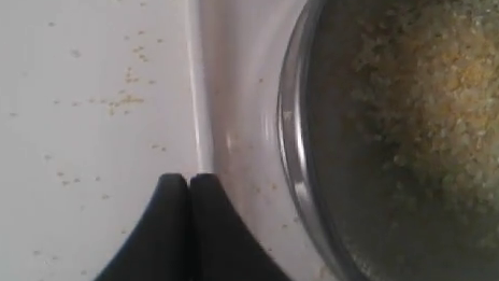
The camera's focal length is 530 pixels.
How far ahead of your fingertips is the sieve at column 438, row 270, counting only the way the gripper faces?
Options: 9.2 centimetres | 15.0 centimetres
9.2 centimetres
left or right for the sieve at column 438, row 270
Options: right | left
right
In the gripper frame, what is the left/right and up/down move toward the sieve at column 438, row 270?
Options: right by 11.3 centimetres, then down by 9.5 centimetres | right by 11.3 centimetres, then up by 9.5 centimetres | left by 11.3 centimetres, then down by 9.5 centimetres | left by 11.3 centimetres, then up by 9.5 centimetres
right by 11.3 centimetres, then down by 9.5 centimetres
